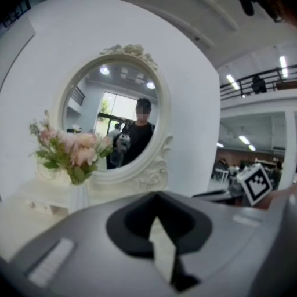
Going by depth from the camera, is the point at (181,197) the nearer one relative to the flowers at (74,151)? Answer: Yes.
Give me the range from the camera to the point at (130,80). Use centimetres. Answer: 38.7 cm.
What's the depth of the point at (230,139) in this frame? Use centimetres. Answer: Looks like 336.4 cm.
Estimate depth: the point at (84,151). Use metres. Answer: 0.174 m from the camera.
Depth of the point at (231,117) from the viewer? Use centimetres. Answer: Estimated at 182.8 cm.
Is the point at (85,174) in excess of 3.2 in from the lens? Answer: Yes.
